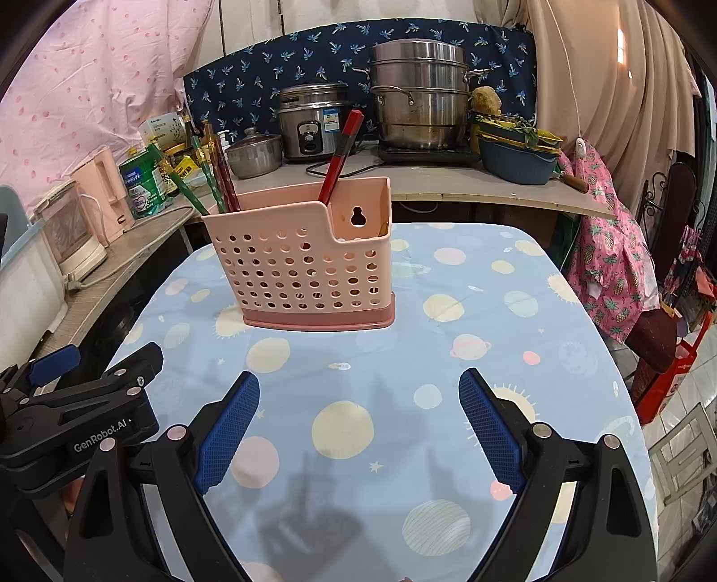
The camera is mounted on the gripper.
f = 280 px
(1) Is point (x=598, y=284) nearer to the point the photo was taken from than point (x=386, y=190)?
1. No
2. Yes
Solution: 1
(2) What's the camera's distance to point (x=467, y=387)?
1. 7.1 inches
2. 4.1 inches
Solution: 2
(3) At what distance from the camera does point (x=490, y=154) appear?
1. 22.9 inches
2. 13.3 inches
3. 4.5 inches
4. 7.8 inches
Solution: 1
(4) Straight-line distance, point (x=274, y=300) to point (x=490, y=154)?
1. 25.0 inches
2. 3.6 inches
3. 6.9 inches
4. 13.1 inches
Solution: 1
(5) camera to point (x=274, y=300) distance pls
1. 6.3 inches
2. 11.4 inches
Solution: 2
(6) Checking: how far is point (x=598, y=284) from point (x=386, y=190)?
1. 29.6 inches
2. 44.9 inches
Solution: 1
(7) Let me know the depth of point (x=326, y=428).
1. 8.6 inches
2. 16.8 inches
Solution: 1
